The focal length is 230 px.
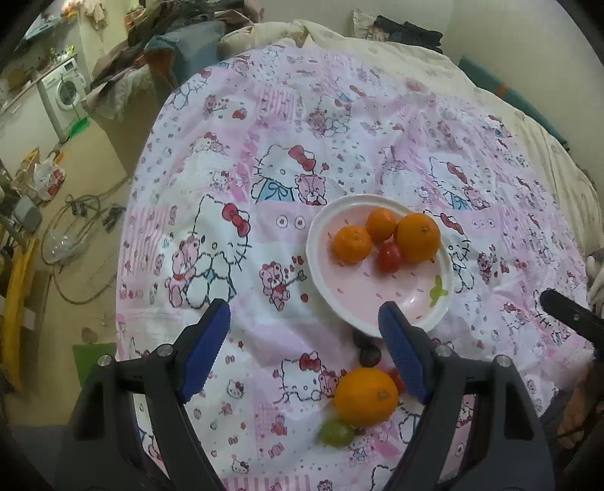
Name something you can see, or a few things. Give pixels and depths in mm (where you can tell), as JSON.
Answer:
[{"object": "green grape", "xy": [336, 434], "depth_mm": 158}, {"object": "dark grape", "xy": [369, 355], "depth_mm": 215}, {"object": "washing machine", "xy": [64, 94]}, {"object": "cream quilt", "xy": [396, 49]}, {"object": "red cherry tomato", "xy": [389, 257], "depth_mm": 267}, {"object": "pink plate", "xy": [398, 298]}]

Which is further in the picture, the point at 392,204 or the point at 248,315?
the point at 392,204

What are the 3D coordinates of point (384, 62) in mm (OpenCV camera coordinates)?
(362, -807, 767)

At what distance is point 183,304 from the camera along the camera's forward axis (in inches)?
8.21

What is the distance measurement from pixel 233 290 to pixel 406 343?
179 millimetres

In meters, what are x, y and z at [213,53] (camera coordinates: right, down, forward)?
(-0.253, -0.534, 0.460)

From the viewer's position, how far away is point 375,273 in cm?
27.8

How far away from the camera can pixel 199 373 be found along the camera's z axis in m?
0.07

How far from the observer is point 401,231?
275 millimetres

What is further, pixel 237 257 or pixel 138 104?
pixel 138 104

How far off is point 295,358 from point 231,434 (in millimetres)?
103

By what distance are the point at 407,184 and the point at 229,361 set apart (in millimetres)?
363

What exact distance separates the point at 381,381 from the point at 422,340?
5.38 inches

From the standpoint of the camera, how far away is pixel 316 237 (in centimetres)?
27.1

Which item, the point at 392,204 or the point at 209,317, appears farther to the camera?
the point at 392,204

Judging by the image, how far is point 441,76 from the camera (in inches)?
30.59

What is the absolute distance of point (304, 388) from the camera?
0.20 meters

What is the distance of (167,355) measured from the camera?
6.7cm
